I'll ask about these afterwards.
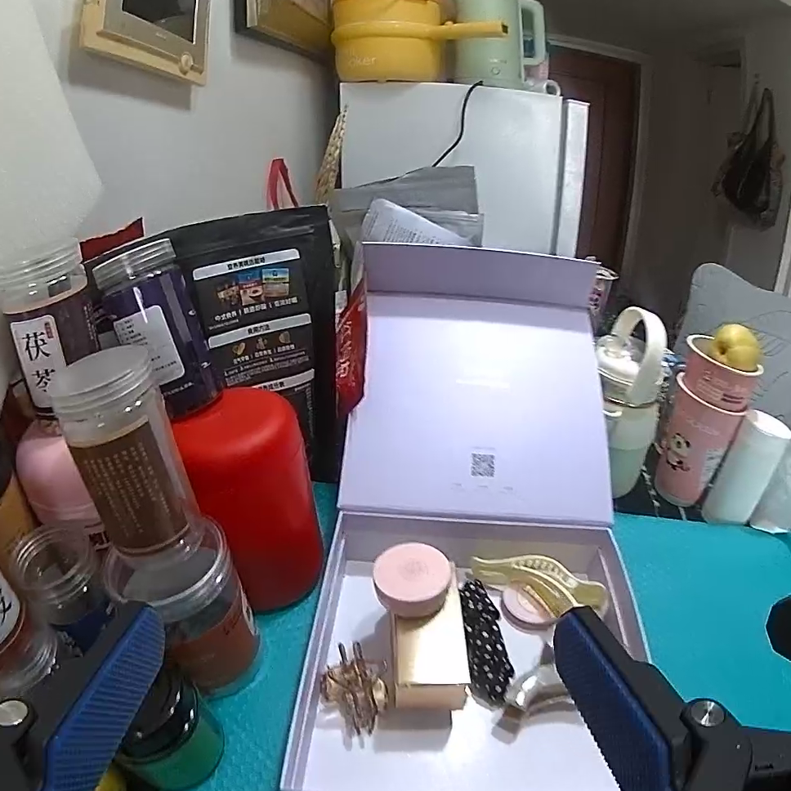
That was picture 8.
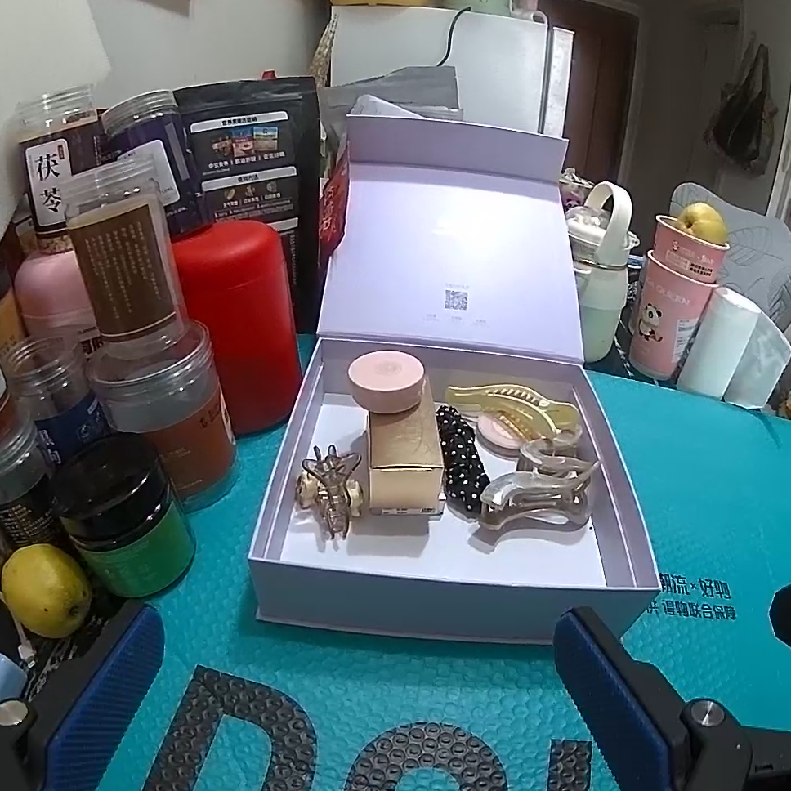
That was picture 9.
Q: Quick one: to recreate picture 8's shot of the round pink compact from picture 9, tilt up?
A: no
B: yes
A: B: yes
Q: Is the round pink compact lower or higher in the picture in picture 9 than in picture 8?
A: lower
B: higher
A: B: higher
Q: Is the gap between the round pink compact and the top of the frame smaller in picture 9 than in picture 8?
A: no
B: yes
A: B: yes
